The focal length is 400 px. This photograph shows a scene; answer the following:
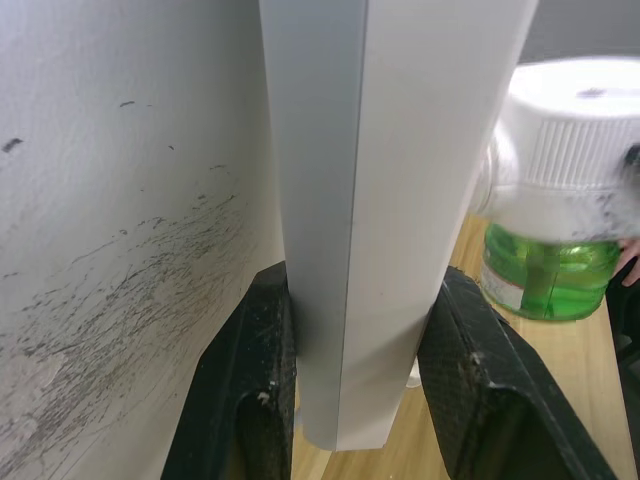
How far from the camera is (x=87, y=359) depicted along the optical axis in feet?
0.270

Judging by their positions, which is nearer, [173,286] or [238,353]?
[238,353]

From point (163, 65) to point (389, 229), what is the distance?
0.155ft

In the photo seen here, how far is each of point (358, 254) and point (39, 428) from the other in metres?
0.072

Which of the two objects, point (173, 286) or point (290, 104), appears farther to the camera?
point (173, 286)

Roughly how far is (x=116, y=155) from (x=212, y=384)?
1.61 inches

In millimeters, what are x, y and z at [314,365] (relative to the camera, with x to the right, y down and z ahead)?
(0, 28, 84)

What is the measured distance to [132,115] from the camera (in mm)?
66

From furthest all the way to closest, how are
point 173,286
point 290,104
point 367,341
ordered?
point 173,286
point 367,341
point 290,104

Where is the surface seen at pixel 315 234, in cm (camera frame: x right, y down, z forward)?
(0.0, 0.0, 6.2)

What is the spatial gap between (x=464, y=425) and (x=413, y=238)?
0.031m

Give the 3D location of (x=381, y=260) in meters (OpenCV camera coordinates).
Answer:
(0.011, 0.004, 0.063)

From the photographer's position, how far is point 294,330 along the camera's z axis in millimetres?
80

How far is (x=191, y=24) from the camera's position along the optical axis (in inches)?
2.77

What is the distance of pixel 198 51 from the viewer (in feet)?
0.243

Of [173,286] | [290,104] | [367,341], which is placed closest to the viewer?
[290,104]

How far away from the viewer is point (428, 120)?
52mm

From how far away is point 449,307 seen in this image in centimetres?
6.9

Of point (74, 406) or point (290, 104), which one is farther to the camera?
point (74, 406)

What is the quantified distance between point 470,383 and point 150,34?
0.075 meters

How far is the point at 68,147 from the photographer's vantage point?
0.197 feet

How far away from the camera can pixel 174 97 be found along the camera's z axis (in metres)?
0.072
